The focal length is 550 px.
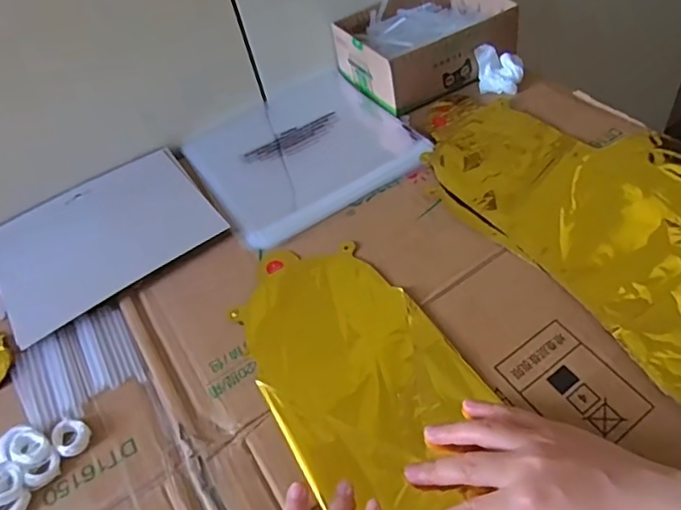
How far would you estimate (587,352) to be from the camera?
395 mm

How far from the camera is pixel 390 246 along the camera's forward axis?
497 millimetres

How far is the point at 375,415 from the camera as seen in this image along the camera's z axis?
393 mm

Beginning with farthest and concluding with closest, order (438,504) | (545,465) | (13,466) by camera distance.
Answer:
(13,466), (438,504), (545,465)

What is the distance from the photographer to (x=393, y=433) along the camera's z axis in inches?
15.14

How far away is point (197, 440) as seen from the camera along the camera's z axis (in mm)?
407

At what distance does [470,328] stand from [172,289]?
0.263 meters

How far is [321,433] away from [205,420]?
0.292 ft

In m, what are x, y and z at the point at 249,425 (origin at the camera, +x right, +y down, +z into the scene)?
(-0.064, 0.121, 0.407)

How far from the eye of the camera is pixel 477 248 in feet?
1.549

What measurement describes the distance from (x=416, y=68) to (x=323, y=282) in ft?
0.904

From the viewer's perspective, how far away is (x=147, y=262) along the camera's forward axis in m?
0.525

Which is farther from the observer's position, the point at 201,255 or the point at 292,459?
the point at 201,255

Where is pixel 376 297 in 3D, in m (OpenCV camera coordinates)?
(0.030, 0.035, 0.450)

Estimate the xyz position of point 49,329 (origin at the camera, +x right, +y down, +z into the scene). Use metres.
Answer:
(-0.241, 0.062, 0.488)

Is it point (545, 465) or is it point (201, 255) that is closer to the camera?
point (545, 465)

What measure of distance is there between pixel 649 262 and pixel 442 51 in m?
0.313

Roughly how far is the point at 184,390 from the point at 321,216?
0.196 meters

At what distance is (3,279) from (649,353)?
558 mm

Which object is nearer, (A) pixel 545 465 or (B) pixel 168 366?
(A) pixel 545 465

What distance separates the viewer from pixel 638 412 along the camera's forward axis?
36.5cm

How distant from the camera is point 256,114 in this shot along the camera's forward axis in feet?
2.222

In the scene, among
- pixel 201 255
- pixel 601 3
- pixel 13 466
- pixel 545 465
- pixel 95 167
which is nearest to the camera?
pixel 545 465
